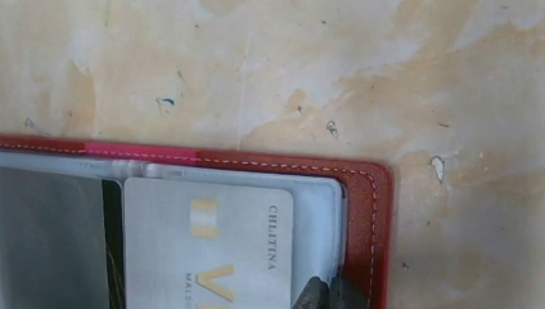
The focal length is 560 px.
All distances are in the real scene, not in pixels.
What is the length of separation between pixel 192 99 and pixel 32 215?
0.075m

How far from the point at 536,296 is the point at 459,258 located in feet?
0.069

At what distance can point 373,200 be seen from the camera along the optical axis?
0.143 meters

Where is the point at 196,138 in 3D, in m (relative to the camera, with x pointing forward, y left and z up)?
(0.171, 0.022, 0.004)

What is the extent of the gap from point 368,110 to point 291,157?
26 mm

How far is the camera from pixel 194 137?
17.1 centimetres

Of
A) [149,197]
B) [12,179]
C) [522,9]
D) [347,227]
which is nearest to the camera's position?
[522,9]

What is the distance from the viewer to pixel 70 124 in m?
0.194

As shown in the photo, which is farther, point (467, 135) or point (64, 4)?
point (64, 4)

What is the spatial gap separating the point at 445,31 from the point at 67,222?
0.441 feet

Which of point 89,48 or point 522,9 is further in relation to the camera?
point 89,48

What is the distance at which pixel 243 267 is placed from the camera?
0.163 metres

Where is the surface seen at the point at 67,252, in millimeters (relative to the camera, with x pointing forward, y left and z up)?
(193, 68, -33)

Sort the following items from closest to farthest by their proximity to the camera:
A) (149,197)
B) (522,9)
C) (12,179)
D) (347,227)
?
(522,9)
(347,227)
(149,197)
(12,179)

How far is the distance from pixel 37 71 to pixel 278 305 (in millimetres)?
113

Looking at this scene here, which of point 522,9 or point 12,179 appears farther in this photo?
point 12,179

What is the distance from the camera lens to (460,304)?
136 mm

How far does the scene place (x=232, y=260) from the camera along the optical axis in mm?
164

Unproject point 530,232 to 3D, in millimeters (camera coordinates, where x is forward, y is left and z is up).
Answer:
(126, -62, -19)

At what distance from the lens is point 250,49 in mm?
160

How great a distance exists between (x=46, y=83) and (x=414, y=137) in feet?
0.412

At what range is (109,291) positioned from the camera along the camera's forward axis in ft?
0.610

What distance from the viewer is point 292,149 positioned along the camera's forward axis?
0.156 meters
